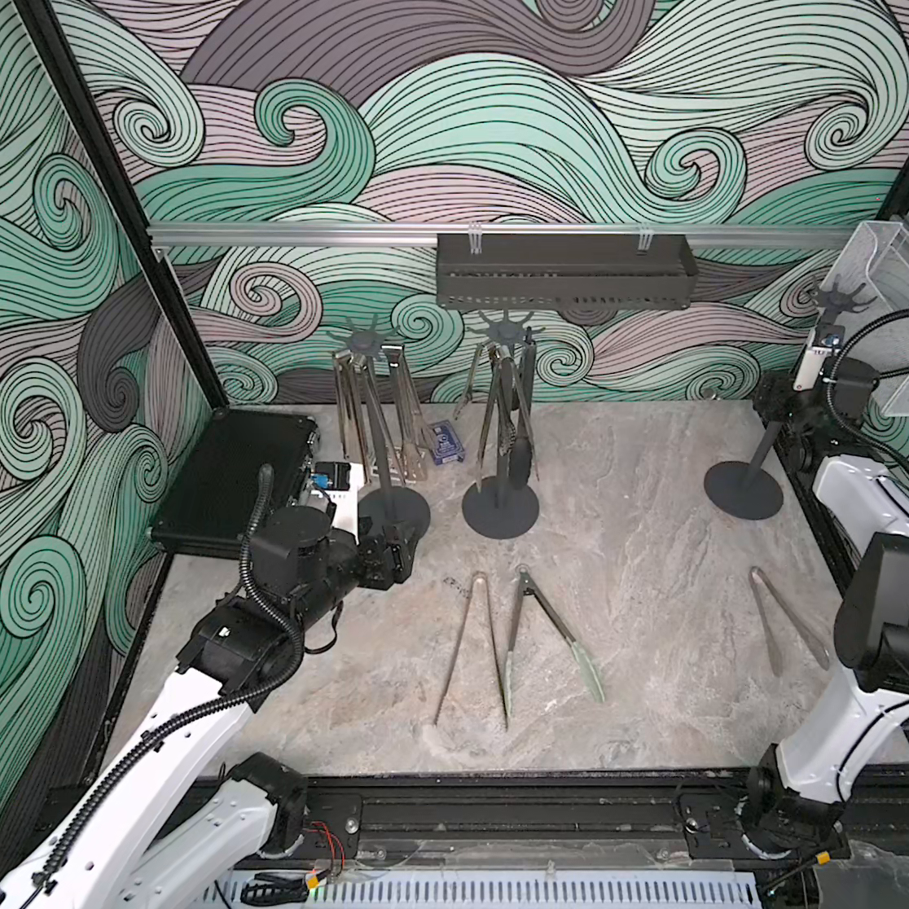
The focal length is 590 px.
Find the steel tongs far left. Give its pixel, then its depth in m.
(350, 364), 0.732 m
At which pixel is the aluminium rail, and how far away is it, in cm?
(160, 235), 96.5 cm
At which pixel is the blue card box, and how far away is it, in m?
(445, 445), 1.147 m
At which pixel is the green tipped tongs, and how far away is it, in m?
(524, 583), 0.961 m
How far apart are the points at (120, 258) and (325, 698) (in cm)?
75.4
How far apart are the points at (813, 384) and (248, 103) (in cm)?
85.2
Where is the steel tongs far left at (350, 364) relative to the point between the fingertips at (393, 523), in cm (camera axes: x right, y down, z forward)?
-5.2, -19.7, -0.9
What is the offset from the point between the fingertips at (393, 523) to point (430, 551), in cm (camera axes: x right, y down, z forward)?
2.4, 7.9, 27.6
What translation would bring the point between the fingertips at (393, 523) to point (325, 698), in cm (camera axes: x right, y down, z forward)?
-11.6, 26.8, 11.9
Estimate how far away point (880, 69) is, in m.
0.800
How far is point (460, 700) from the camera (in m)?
0.858
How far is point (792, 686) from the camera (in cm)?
87.1
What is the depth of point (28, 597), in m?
0.751
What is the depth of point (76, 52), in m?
0.785
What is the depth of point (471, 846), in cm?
73.5
